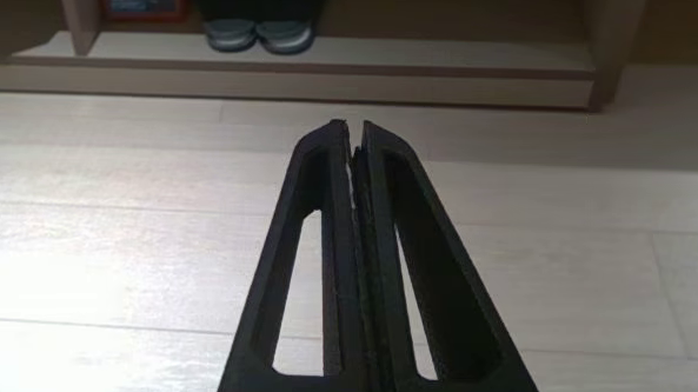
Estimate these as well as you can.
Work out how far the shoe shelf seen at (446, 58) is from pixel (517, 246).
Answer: 336 mm
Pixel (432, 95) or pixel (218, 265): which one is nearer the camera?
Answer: Pixel (218, 265)
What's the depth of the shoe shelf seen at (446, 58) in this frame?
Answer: 1192 mm
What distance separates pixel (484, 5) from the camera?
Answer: 1295 mm
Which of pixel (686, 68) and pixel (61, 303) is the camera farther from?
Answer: Pixel (686, 68)
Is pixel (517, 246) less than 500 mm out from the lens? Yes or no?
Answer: No
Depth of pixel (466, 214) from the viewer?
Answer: 1049 mm
